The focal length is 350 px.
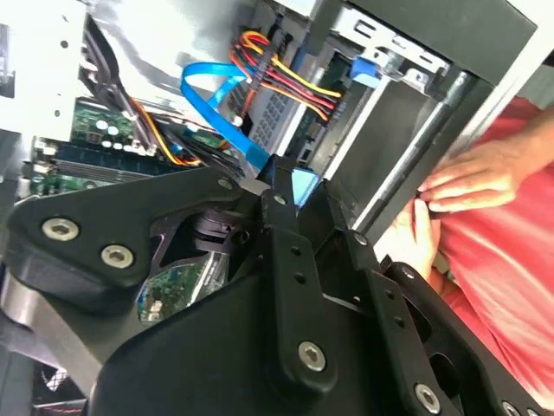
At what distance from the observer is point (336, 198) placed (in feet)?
0.48

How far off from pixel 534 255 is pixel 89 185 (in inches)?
28.24

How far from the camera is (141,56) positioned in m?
0.29

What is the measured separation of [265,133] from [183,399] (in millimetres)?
207

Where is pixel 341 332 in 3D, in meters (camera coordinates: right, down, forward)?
(0.016, 0.030, 0.081)

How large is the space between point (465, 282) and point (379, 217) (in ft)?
1.95

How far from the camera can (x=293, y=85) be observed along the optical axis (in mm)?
189

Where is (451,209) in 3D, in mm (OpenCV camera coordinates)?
(248, 4, 480)

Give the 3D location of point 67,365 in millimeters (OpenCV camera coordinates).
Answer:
(-39, 30, 64)

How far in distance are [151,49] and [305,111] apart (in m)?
0.17

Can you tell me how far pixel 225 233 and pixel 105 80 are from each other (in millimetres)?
137

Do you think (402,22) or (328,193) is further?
(402,22)

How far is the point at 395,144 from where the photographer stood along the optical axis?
0.839 feet

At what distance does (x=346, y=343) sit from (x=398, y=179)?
0.605 ft

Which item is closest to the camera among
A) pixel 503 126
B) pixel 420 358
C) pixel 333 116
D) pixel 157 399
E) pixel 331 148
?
pixel 157 399

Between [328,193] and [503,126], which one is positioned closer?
[328,193]

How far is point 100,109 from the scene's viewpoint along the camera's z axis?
29.2 cm

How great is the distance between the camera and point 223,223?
110 millimetres

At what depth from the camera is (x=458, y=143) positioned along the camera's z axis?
499 mm

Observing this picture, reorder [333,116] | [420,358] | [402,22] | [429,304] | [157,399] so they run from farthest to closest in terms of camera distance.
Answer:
[333,116] → [402,22] → [429,304] → [420,358] → [157,399]

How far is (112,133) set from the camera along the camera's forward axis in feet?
0.99

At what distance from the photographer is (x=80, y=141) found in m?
0.30

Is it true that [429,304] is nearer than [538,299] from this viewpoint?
Yes
